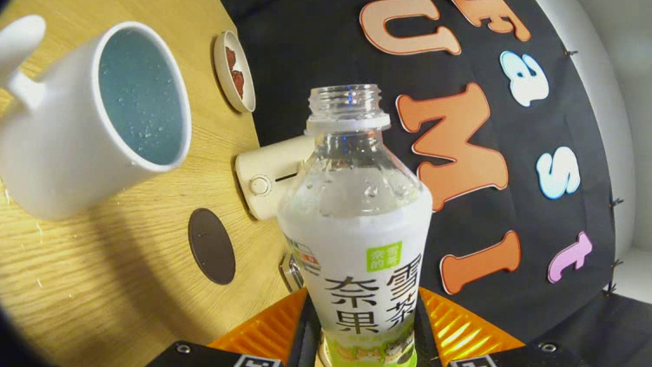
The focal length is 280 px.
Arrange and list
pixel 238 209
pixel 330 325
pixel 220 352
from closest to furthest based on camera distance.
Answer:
pixel 220 352, pixel 330 325, pixel 238 209

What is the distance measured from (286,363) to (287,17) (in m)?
0.98

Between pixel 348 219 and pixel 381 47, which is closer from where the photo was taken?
pixel 348 219

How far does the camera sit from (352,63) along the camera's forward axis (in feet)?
2.48

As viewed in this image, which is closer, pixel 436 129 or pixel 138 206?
pixel 138 206

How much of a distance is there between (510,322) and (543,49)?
1.34 metres

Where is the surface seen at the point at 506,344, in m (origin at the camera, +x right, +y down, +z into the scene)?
(0.062, 0.070, 0.072)

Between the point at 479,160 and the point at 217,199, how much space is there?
28.28 inches

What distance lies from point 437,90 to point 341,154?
2.613 ft

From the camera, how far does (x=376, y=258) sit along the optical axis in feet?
0.28

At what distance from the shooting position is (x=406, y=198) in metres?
0.09

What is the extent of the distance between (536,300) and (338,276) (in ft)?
3.59

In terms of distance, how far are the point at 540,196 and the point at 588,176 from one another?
15.04 inches

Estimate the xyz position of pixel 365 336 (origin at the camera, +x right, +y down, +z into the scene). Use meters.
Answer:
(0.014, 0.075, 0.104)

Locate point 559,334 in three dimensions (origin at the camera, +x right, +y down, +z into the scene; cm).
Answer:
(93.6, 76.7, 71.9)

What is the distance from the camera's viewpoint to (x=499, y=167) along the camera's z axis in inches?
29.65

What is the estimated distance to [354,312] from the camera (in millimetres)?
98

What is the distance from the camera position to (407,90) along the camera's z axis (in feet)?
2.45

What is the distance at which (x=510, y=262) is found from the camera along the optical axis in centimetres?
74.3

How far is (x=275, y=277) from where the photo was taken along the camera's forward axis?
44.8 cm

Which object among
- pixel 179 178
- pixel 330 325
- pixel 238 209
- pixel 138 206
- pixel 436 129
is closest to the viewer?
pixel 330 325

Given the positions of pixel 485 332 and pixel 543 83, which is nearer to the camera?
pixel 485 332

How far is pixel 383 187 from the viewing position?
87 mm
